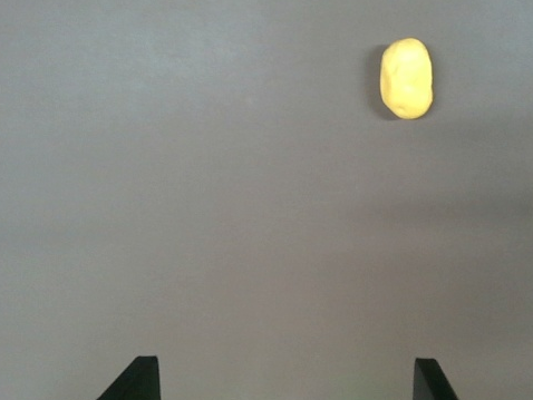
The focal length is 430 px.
Give your best guess for how wide the potato is.
(A) 306 mm
(B) 61 mm
(C) 105 mm
(D) 179 mm
B
The potato length?
(A) 57 mm
(B) 146 mm
(C) 36 mm
(D) 91 mm
D
